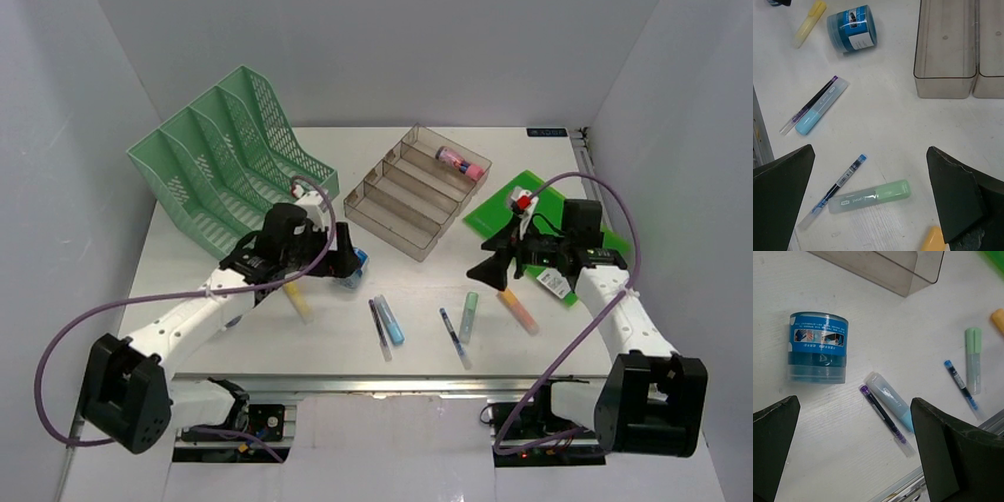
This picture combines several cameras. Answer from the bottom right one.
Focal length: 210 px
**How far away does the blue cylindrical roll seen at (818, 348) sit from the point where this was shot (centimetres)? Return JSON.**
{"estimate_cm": 19.7}

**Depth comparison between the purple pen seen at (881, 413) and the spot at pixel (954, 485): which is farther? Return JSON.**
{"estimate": "purple pen seen at (881, 413)"}

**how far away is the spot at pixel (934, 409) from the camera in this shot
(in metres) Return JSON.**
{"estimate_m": 0.118}

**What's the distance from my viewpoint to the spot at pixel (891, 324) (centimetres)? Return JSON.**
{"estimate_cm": 30.6}

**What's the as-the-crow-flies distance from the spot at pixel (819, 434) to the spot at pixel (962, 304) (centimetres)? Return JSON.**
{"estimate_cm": 31.8}

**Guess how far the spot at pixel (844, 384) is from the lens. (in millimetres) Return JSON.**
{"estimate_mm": 277}

